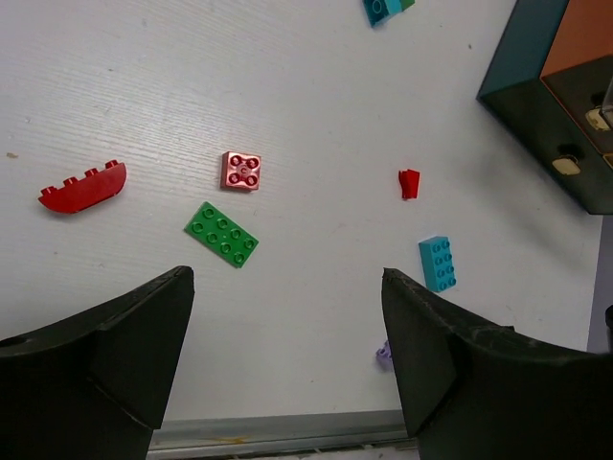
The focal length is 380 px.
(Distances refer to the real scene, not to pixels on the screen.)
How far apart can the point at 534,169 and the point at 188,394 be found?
1.868 ft

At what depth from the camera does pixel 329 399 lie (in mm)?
416

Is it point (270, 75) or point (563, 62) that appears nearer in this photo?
point (270, 75)

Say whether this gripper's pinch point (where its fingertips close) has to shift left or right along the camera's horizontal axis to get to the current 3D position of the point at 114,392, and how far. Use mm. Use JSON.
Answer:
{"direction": "left", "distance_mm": 39}

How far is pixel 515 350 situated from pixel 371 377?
1.320 ft

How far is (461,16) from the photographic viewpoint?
0.487 m

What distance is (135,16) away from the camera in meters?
0.316

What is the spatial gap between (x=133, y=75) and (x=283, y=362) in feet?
0.997

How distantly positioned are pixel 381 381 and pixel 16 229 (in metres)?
0.398

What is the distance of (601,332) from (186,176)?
742 millimetres

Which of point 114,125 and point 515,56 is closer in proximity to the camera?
point 114,125

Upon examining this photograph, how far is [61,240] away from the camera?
0.298m

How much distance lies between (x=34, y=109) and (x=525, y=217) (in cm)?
61.3

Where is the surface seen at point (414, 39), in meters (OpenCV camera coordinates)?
(0.140, -0.235, 0.453)

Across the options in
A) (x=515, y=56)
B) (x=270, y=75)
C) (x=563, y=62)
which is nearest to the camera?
(x=270, y=75)

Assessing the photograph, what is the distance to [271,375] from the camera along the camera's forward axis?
383 millimetres

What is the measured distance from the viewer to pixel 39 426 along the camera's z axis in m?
0.066

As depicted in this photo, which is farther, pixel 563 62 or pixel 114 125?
pixel 563 62

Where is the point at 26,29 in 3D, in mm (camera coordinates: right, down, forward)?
(-207, -155, 283)

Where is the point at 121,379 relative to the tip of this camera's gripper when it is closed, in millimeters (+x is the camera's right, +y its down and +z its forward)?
(-39, 19, -57)

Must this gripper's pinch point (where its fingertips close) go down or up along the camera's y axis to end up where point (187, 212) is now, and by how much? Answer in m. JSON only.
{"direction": "up", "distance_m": 0.036}

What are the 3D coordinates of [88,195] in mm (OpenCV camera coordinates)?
(-158, -28, 280)

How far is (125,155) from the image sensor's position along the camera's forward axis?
316mm

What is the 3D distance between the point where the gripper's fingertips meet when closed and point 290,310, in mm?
249

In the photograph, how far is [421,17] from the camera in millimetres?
457

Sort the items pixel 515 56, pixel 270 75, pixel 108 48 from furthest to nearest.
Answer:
pixel 515 56
pixel 270 75
pixel 108 48

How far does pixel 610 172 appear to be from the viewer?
0.518 metres
